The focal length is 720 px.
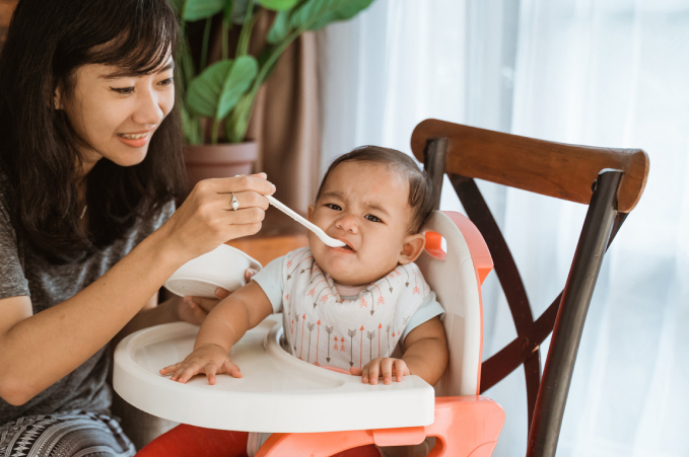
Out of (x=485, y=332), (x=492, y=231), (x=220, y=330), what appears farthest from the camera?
(x=485, y=332)

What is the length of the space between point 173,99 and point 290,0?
0.76m

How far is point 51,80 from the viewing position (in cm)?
99

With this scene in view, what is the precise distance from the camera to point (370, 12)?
1900 mm

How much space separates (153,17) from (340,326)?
0.50 m

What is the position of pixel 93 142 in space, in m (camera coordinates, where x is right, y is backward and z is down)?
(-0.36, -1.03, -0.13)

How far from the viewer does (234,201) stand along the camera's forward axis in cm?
82

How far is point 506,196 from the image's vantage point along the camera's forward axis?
5.30 ft

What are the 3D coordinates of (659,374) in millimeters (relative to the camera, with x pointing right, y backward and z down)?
(596, -1416, 278)

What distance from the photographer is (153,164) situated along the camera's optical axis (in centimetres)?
122

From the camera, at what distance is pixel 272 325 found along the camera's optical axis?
1.05 metres

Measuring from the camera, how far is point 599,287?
1.48 m

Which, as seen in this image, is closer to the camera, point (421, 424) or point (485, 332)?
point (421, 424)

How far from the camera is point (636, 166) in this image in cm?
83

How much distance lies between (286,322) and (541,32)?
0.86 meters

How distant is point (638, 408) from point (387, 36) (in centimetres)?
103

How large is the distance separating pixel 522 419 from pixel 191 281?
93 cm

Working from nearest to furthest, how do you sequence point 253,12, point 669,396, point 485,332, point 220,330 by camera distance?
point 220,330, point 669,396, point 485,332, point 253,12

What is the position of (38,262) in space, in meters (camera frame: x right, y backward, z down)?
(-0.47, -1.08, 0.05)

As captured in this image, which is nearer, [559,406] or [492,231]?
[559,406]

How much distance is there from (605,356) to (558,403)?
2.28 ft

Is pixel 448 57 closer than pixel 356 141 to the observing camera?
Yes

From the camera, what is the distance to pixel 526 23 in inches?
59.8
